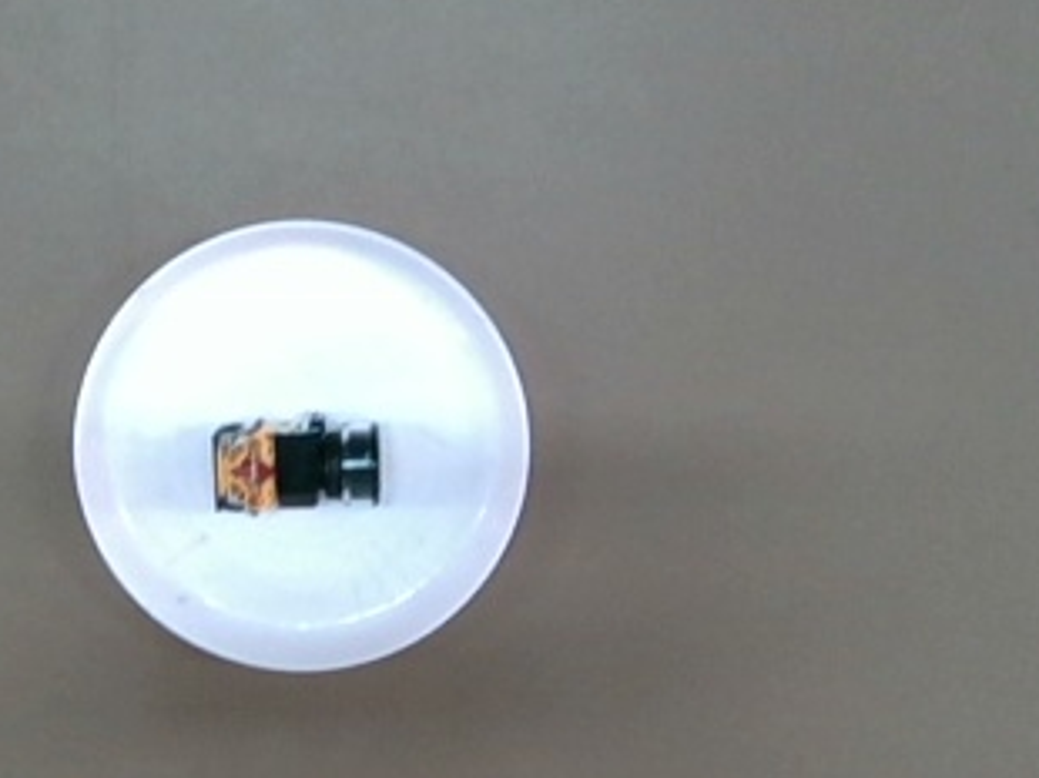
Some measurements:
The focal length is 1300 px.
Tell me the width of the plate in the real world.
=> 18.8 cm
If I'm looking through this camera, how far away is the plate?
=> 55.9 cm
